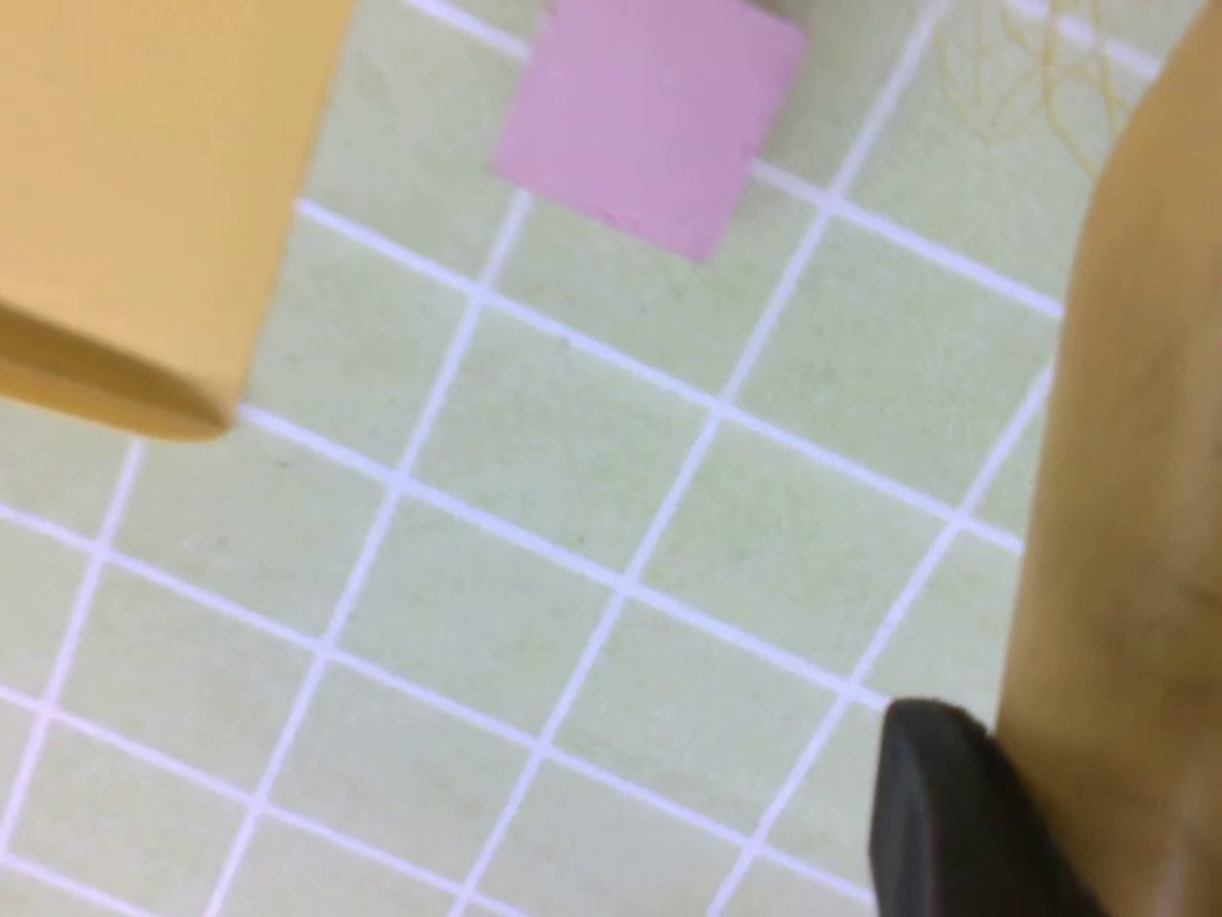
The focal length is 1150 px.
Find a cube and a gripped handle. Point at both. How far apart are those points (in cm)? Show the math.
Cube: at (650, 96), depth ≈ 16.1 cm
Gripped handle: at (1125, 537), depth ≈ 8.7 cm
Offset in the image plane ≈ 6.6 cm
Depth offset = 16.1 − 8.7 = 7.4 cm
Total distance = √(offset in the image plane² + depth offset²) = √(6.6² + 7.4²) = 9.9 cm
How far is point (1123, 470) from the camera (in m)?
0.088
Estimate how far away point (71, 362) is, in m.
0.216
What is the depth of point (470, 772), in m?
0.243
